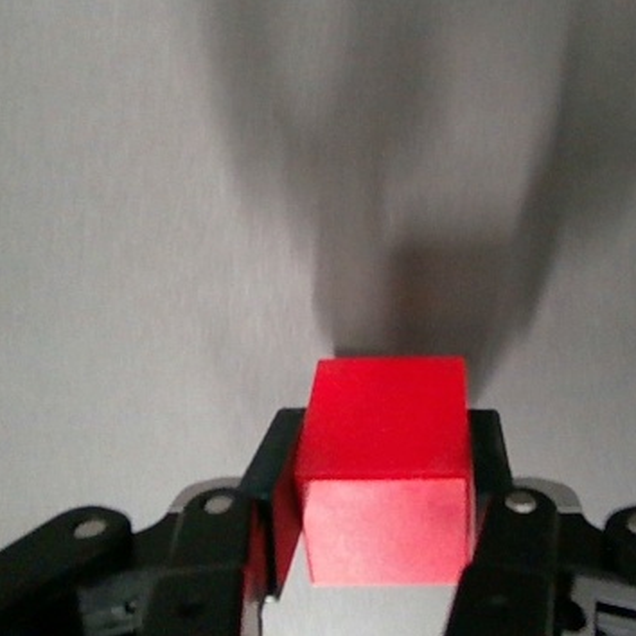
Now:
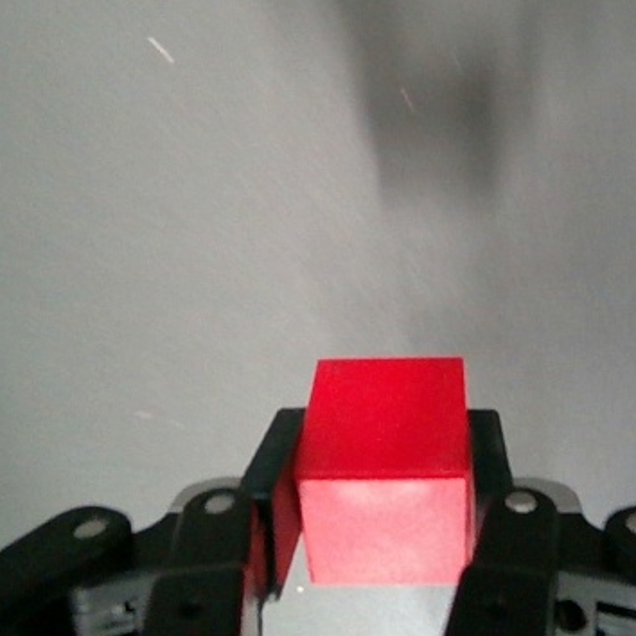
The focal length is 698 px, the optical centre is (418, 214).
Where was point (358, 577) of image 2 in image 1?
moved
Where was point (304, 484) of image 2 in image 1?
moved
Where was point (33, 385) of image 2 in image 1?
out of view
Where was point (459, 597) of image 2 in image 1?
on the gripper
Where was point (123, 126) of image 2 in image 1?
out of view
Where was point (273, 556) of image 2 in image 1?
on the gripper
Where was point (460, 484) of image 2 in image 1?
moved
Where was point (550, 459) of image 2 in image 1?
out of view
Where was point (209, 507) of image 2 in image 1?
on the gripper
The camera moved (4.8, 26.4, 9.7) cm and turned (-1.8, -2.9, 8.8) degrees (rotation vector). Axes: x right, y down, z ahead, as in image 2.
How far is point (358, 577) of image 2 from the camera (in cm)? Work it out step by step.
Same point in image 1: it moved, so can't triangulate
Estimated depth ~ 14.1 cm
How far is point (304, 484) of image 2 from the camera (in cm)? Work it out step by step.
Same point in image 1: it moved, so can't triangulate
Estimated depth ~ 13.1 cm
